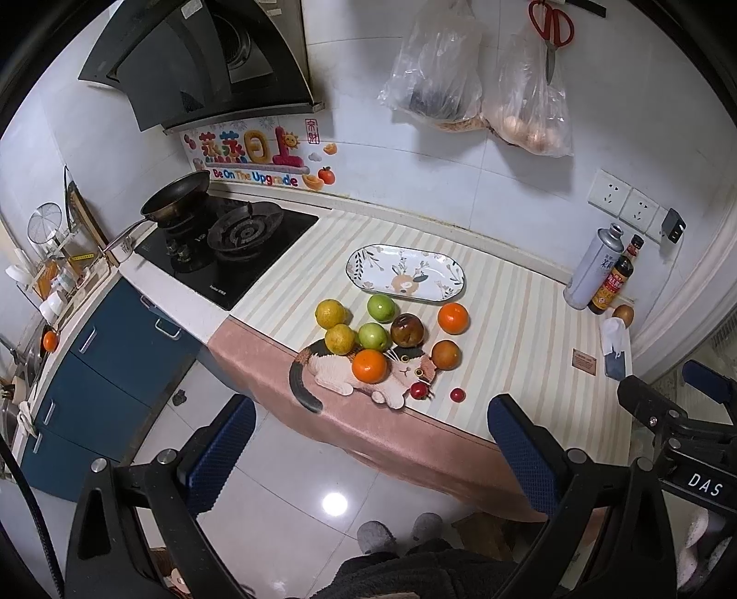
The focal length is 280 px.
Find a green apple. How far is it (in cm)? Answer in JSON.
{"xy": [382, 308], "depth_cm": 56.6}
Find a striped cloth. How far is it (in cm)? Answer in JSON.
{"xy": [506, 332], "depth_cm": 57.1}
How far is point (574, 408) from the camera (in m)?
0.452
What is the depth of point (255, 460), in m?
1.100
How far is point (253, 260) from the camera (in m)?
0.734
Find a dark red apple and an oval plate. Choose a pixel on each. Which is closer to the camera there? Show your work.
Dark red apple: at (407, 330), depth ≈ 52.2 cm
Oval plate: at (448, 288), depth ≈ 63.3 cm
Comparison: 52.2 < 63.3
Closer to the camera: dark red apple
